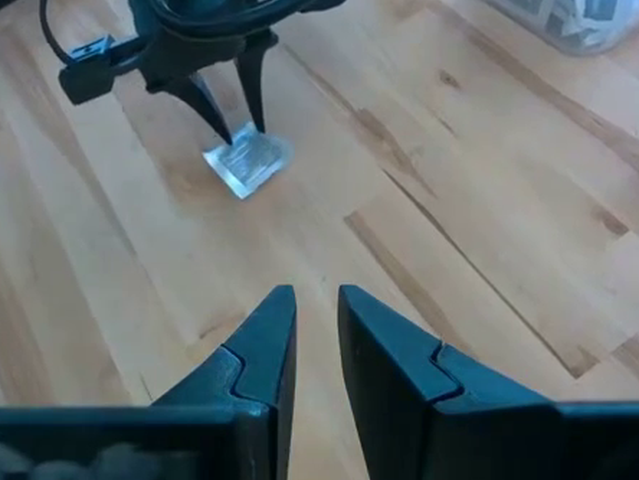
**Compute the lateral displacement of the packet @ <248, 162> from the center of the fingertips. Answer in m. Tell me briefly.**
Roughly 0.035 metres left for the packet @ <248, 162>.

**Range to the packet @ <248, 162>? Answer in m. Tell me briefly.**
I'd say 0.346 metres.

